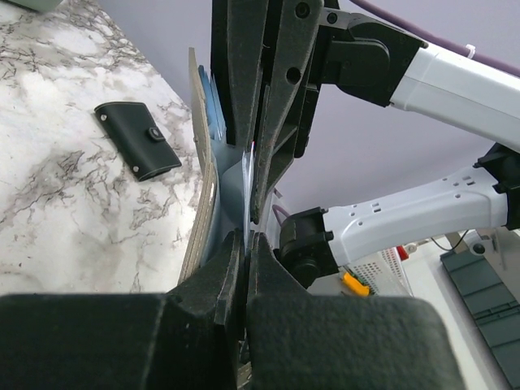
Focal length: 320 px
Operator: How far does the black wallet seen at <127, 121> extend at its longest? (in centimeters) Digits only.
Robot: 10.6
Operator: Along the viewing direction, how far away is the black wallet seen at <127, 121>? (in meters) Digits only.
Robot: 0.402
